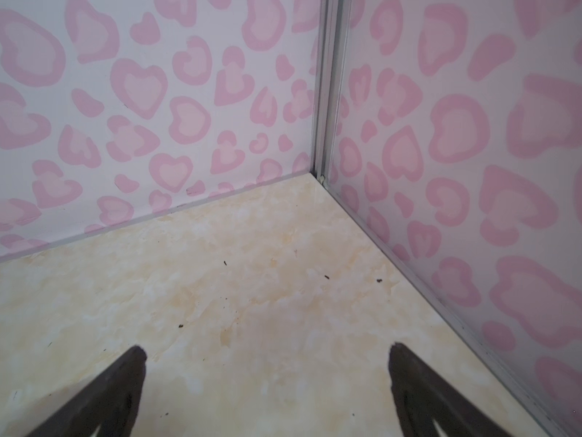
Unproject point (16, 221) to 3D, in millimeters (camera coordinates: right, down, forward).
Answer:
(-444, 5, 349)

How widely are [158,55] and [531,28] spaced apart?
400 mm

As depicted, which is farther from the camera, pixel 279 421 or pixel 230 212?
pixel 230 212

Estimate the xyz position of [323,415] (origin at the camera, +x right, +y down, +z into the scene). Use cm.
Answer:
(2.9, 17.2, 23.3)

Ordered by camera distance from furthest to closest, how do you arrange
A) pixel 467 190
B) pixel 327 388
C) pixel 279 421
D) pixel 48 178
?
pixel 48 178 > pixel 467 190 > pixel 327 388 > pixel 279 421

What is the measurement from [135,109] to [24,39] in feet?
0.419

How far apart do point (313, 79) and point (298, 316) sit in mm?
375

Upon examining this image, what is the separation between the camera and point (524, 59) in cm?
23.5

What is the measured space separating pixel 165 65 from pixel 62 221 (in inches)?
11.96

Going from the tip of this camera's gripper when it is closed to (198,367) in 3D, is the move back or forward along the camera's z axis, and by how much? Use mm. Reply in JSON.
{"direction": "forward", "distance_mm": 160}

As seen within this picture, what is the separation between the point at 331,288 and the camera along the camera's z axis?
327 millimetres

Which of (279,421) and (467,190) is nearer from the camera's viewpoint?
(279,421)

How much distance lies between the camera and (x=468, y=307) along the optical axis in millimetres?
346

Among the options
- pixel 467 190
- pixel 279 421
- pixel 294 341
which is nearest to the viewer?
pixel 279 421

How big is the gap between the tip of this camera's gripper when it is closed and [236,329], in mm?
211

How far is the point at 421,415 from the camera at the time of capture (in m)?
0.081

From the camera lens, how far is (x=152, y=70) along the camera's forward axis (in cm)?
32.9

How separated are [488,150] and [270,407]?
32.8cm

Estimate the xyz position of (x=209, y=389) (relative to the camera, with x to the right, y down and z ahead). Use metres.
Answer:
(-0.084, 0.163, 0.241)

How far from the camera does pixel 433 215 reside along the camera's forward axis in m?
0.355

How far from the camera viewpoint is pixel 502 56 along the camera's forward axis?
0.246 m

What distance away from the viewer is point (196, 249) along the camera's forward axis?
36.7 centimetres

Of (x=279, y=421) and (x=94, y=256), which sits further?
(x=94, y=256)

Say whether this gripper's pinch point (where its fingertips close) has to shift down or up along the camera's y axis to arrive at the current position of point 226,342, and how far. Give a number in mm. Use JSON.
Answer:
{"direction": "down", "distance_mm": 82}

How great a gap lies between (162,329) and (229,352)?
0.290 ft

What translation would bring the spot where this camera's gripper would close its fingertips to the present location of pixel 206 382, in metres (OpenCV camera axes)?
(-0.077, 0.108, 0.151)

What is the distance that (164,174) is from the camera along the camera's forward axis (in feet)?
1.372
